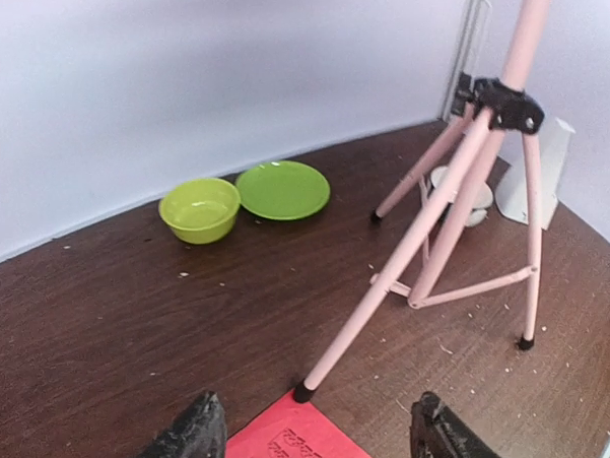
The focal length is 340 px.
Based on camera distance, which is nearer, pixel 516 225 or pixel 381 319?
pixel 381 319

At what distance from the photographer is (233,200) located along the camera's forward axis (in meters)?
0.476

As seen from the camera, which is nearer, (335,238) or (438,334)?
(438,334)

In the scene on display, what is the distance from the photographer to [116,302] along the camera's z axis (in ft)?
1.271

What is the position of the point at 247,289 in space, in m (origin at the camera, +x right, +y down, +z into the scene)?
(-0.073, 0.076, 0.421)

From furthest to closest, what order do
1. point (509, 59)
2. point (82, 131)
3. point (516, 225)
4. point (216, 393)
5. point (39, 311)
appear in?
point (516, 225), point (82, 131), point (39, 311), point (216, 393), point (509, 59)

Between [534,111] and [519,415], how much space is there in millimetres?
331

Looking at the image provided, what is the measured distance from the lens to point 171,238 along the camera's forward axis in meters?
0.475

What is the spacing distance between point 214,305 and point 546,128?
0.598m

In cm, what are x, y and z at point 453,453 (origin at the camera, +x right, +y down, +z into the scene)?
(3.3, 5.1, 6.1)

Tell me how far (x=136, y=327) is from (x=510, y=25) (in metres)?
0.959

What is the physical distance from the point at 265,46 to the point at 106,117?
0.907 ft

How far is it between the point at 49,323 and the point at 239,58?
0.479 metres

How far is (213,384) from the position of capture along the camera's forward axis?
328mm

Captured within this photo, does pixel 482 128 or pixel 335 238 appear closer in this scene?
pixel 482 128

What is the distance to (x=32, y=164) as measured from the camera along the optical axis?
1.296 ft

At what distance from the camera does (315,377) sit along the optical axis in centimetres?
30.4

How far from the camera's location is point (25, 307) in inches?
14.19

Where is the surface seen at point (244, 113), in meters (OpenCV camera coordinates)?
(-0.106, -0.200, 0.564)

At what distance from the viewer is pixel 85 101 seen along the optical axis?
39.9cm

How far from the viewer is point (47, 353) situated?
320 mm

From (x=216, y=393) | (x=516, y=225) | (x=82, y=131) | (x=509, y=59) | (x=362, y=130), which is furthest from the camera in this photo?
(x=362, y=130)

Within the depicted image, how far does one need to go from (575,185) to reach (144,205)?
906 millimetres
